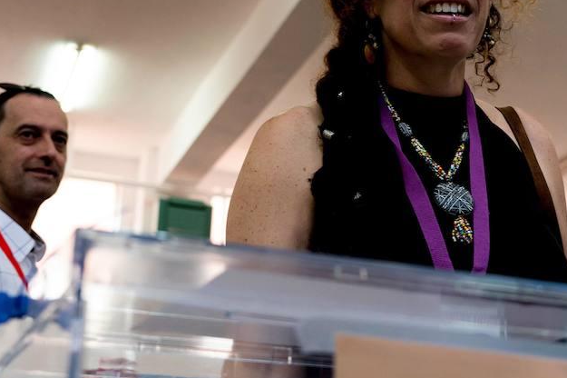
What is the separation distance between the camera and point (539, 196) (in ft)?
2.79

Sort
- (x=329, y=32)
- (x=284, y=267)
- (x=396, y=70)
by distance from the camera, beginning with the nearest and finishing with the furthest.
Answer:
(x=284, y=267), (x=396, y=70), (x=329, y=32)

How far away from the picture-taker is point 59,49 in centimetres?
650

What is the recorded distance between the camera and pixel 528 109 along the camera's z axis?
6.72 m

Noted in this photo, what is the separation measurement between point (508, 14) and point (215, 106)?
510 centimetres

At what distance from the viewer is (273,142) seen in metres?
0.78

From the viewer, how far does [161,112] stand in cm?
758

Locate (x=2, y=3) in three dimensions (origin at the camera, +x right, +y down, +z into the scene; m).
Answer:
(-1.79, -1.18, 5.94)

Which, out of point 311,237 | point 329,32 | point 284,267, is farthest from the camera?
point 329,32

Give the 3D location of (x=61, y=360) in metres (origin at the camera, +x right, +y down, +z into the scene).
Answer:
(-0.09, 0.07, 0.39)

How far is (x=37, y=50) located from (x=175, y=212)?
2879 millimetres

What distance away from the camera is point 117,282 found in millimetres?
394

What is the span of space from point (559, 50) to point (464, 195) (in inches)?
217

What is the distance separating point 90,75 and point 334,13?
19.7ft

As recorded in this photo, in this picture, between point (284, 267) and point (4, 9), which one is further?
point (4, 9)

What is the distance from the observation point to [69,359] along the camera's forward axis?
0.38 m

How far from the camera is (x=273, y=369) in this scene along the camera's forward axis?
0.46 meters

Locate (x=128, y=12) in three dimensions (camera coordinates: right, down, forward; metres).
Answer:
(-0.99, -1.13, 5.98)

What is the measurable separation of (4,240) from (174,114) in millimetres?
6093

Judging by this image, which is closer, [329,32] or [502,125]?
[502,125]

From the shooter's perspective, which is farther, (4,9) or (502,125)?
(4,9)

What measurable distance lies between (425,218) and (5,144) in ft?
5.28

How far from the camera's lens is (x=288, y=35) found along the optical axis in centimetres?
537
